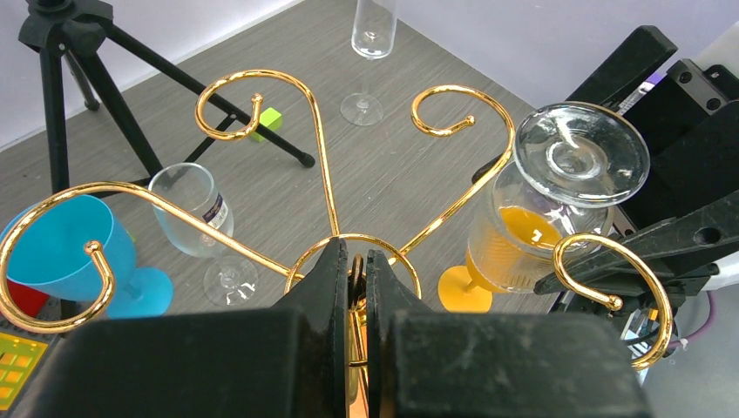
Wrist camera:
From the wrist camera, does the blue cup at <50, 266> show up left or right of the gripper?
My answer: left.
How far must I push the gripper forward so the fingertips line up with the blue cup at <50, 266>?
That'd be 10.2 cm.
